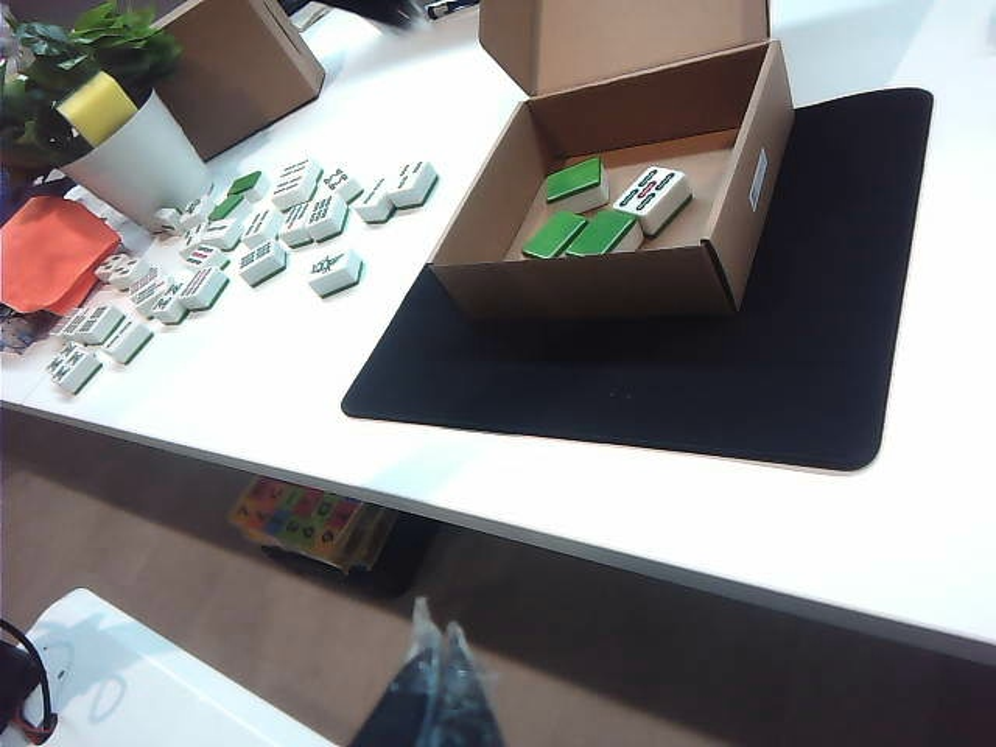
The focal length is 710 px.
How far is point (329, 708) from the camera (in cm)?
125.9
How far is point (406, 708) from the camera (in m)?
0.079
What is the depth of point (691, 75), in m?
0.504
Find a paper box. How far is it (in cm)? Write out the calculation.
Pixel: (676, 84)
Edge pixels: (487, 158), (780, 158)
Size in pixels = 780 - 487 = 293 px
Actual size ≈ 20.8 cm
Depth = focal length * actual size / size in pixels = 710 * 20.8 / 293 = 50.4 cm
